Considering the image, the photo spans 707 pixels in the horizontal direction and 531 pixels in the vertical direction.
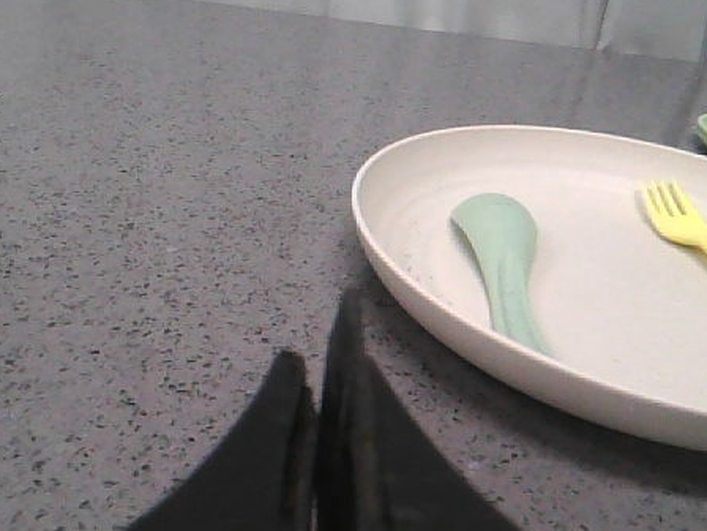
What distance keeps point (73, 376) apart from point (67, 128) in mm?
216

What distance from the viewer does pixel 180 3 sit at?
72.1 centimetres

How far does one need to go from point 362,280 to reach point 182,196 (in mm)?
102

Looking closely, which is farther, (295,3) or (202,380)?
(295,3)

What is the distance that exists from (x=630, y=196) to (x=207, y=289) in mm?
226

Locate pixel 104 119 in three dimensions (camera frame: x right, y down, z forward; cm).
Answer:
(-13.9, -8.2, 42.8)

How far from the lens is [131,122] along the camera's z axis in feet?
1.40

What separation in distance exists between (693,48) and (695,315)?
21.43 inches

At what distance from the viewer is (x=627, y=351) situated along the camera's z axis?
0.28 meters

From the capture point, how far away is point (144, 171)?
1.219 ft

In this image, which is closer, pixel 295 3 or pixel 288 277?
pixel 288 277

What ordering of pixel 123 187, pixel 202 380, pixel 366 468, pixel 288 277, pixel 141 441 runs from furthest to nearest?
pixel 123 187
pixel 288 277
pixel 202 380
pixel 141 441
pixel 366 468

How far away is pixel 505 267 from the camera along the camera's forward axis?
0.30m

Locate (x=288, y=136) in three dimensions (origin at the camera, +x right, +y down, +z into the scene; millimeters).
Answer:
(-38, -74, 441)

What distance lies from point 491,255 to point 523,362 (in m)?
0.09

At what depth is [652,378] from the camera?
0.27 meters

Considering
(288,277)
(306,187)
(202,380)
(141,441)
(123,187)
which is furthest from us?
(306,187)

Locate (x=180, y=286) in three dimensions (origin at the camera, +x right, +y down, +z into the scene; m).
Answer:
(-0.064, 0.008, 0.285)

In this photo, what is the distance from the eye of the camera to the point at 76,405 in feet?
0.73

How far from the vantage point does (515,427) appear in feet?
0.79

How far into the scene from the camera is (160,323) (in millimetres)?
264

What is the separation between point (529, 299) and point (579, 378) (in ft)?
0.25

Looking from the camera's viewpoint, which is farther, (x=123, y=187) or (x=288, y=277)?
(x=123, y=187)
